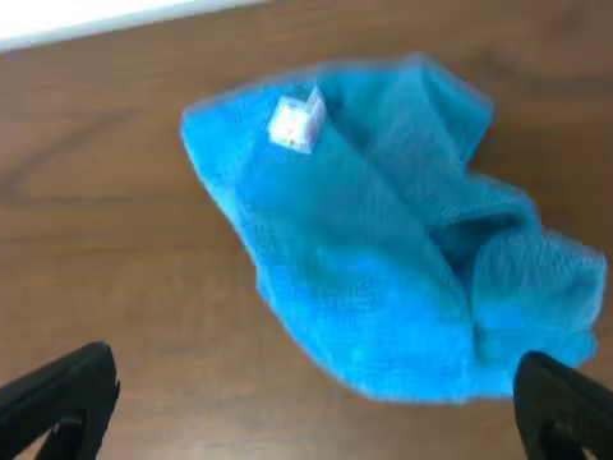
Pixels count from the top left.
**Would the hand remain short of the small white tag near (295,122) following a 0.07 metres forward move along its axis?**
yes

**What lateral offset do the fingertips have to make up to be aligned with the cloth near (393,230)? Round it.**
0.03 metres to the right

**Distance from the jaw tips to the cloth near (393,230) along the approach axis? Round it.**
0.09 metres

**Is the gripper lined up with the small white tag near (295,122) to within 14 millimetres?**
no

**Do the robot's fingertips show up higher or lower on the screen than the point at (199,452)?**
higher

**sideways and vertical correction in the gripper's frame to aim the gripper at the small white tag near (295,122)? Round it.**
0.01 metres to the left / 0.03 metres up

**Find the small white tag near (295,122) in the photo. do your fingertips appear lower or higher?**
lower

